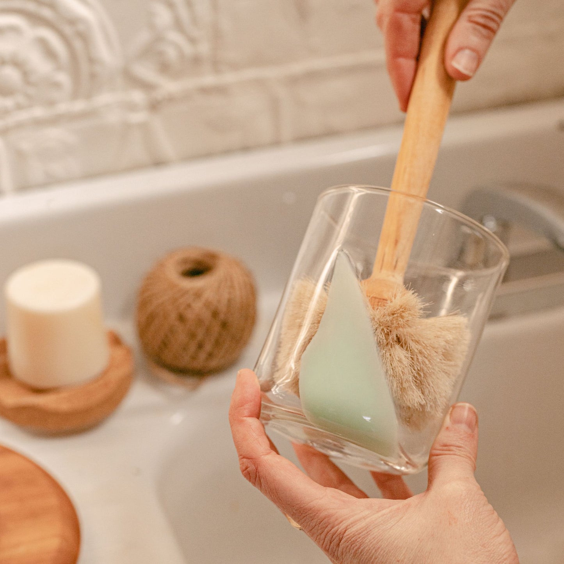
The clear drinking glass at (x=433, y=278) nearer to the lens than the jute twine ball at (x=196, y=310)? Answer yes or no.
yes
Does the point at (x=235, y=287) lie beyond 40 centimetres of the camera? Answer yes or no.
yes
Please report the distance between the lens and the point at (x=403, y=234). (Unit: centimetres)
It's about 35.7 centimetres away.
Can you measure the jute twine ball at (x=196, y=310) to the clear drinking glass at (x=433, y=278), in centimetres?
Roughly 21.7 centimetres in a straight line.
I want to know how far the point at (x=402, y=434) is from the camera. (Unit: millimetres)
It's about 359 millimetres away.
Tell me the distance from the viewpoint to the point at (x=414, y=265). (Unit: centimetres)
36.2 centimetres.
